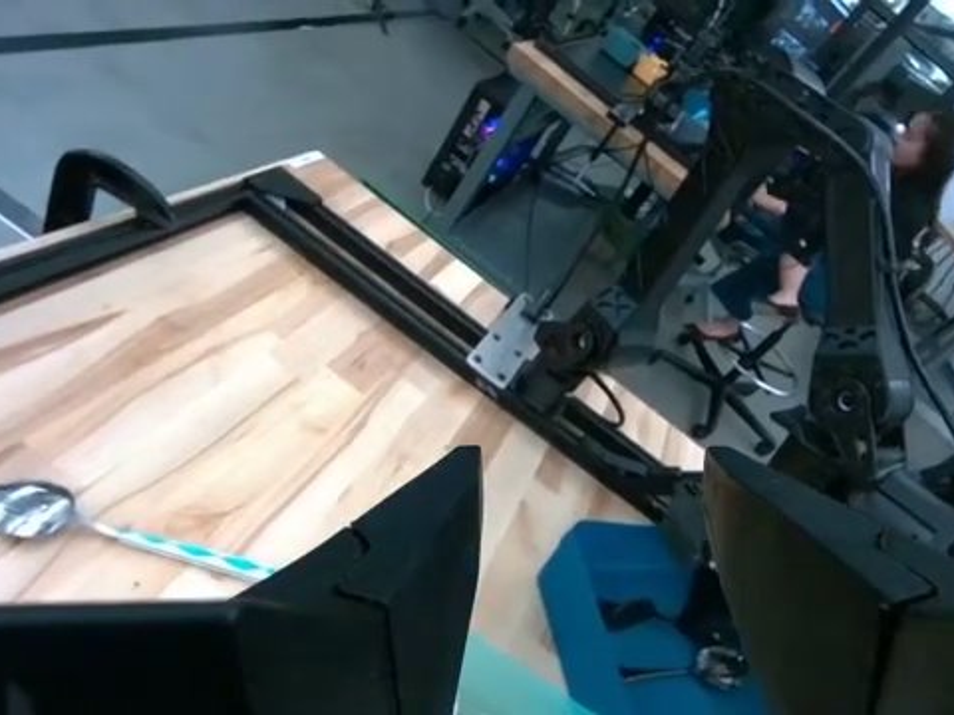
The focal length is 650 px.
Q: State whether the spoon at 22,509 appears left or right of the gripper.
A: Left
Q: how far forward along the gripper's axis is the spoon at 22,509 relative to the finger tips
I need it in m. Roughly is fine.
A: Roughly 0.22 metres
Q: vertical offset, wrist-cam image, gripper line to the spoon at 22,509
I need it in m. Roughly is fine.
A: Down 0.15 metres
